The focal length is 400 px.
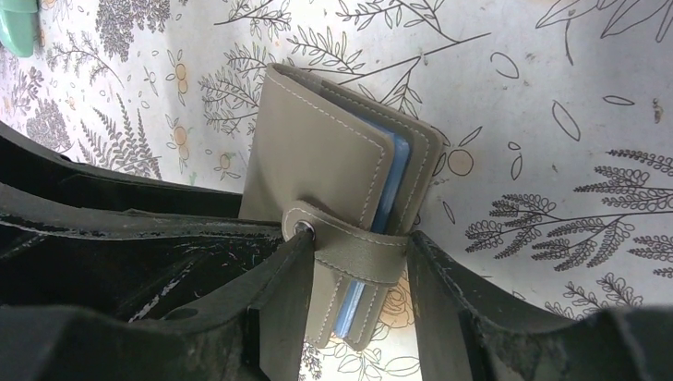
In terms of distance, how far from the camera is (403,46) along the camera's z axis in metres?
0.140

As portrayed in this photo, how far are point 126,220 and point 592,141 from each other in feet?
0.478

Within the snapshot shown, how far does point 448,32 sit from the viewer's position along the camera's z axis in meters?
0.129

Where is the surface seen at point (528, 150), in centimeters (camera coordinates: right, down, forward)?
(5.9, -1.2, 11.9)

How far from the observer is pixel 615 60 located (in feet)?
0.332

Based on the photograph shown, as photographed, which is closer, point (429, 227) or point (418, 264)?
point (418, 264)

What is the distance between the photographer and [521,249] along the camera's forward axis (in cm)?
12.7

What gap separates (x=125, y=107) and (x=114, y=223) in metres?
0.177

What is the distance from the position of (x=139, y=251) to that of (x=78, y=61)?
24.5cm

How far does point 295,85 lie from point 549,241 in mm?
104

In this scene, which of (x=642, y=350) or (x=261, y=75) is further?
(x=261, y=75)

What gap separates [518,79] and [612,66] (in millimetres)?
25

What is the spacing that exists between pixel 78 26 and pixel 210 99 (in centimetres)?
16.3

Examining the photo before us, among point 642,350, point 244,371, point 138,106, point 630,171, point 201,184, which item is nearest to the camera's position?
point 642,350

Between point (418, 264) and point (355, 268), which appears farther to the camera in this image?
point (355, 268)

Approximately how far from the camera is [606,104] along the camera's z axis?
0.104 m

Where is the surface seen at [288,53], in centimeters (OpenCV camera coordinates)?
(-2.1, -5.9, 17.5)

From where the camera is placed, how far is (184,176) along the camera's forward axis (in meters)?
0.248

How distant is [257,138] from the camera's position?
6.84 inches

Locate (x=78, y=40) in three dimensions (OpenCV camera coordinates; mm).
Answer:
(-190, -110, 304)

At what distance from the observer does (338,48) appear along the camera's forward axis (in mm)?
158

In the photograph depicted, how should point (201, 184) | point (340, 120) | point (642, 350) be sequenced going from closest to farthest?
point (642, 350) < point (340, 120) < point (201, 184)

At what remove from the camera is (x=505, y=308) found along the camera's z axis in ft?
0.243
